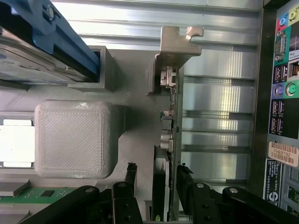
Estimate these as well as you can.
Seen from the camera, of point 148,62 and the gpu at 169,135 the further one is point 148,62.
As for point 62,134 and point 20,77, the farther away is point 20,77.
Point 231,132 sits 0.214 meters from the camera.
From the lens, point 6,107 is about 0.198 meters away.
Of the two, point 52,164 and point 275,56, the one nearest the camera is point 52,164.
